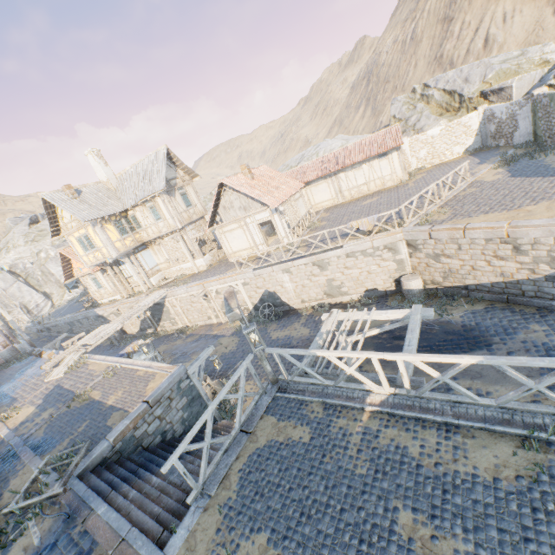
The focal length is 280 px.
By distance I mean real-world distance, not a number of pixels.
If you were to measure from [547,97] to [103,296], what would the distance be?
3712 centimetres

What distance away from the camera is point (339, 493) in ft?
15.1

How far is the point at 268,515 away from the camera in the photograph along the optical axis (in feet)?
15.5

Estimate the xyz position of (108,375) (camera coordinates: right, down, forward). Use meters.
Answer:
(-7.35, 4.29, 12.09)

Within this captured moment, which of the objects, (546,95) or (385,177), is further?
(385,177)

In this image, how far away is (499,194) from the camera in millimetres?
13234

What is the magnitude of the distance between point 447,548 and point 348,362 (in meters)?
7.22

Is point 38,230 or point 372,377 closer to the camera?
point 372,377

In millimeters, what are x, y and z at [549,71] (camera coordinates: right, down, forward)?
(22058, -16711, 22516)

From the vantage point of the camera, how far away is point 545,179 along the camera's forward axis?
1262 centimetres

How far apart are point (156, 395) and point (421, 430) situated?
8.22 meters

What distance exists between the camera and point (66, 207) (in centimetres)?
2016

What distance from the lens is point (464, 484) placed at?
4082 mm

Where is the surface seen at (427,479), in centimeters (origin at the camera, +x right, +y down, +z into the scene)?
(233, 314, 432)

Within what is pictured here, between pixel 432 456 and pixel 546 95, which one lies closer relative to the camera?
pixel 432 456

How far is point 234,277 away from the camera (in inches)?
731

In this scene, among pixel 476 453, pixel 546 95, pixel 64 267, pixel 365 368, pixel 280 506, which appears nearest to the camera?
pixel 476 453

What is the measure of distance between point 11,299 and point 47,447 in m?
55.4

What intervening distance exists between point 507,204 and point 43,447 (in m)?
20.0

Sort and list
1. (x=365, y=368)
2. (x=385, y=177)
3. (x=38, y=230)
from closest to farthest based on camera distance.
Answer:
(x=365, y=368)
(x=385, y=177)
(x=38, y=230)

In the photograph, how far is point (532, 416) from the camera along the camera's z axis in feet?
14.5

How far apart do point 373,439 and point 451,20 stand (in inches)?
2657

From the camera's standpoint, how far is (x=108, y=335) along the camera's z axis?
1748cm
